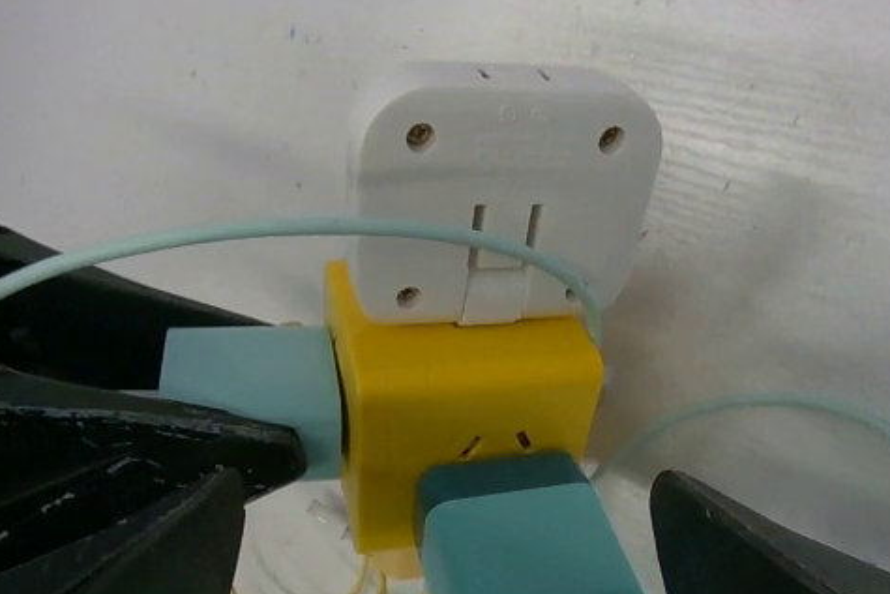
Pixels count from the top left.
Input: In the frame, are the jaws right or left of the teal two-port plug at (529, 568)?
Output: left
Input: To bring the socket at (467, 398) over to the teal two-port plug at (529, 568), does the robot need to move it down or up in the image?
Output: down
